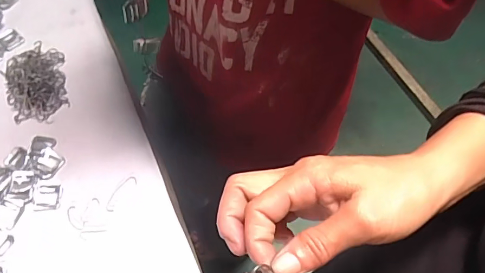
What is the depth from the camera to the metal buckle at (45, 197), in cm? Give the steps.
Edges: (32, 197), (61, 197)
Physical size across the line of sight ≈ 3.4 cm
Size in pixels = 61 - 32 = 29 px
Focal length ≈ 400 px
Distance from the camera = focal length × physical size / size in pixels = 400 × 3.4 / 29 = 46.9 cm
